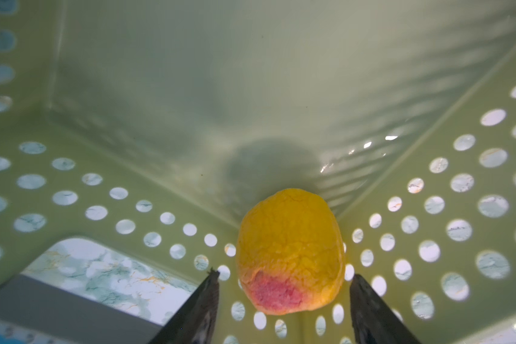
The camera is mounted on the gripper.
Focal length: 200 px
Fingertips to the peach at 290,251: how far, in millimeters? Something like 17 millimetres.
